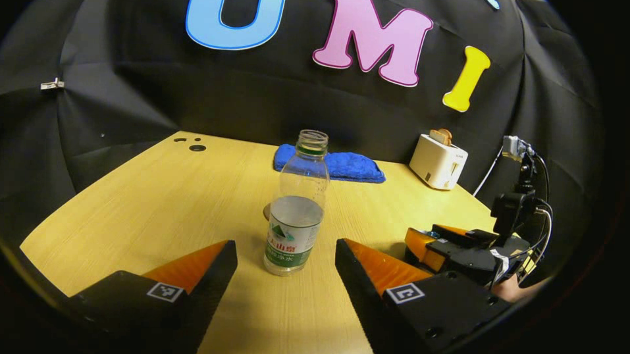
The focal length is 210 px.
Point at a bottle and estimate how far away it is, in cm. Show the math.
Location: (295, 220)
Edge pixels: (274, 198), (323, 207)
Span in the image = √((323 − 274)² + (207 − 198)²) = 50 px
Actual span ≈ 5.0 cm
Distance = focal length × actual span ÷ span in the image = 210 × 5.0 ÷ 50 = 21.0 cm
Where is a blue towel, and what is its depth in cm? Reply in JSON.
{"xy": [351, 168], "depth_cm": 59.9}
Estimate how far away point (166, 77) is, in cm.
54.8
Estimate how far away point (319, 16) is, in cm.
47.7
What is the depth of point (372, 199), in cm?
49.5
